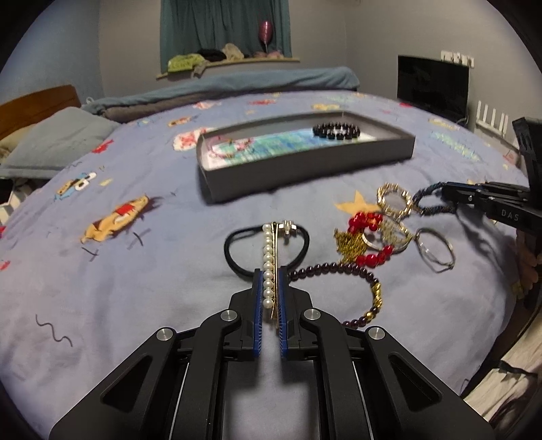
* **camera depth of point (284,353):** 62 mm
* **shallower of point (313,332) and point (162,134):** Point (313,332)
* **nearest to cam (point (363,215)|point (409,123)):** Point (363,215)
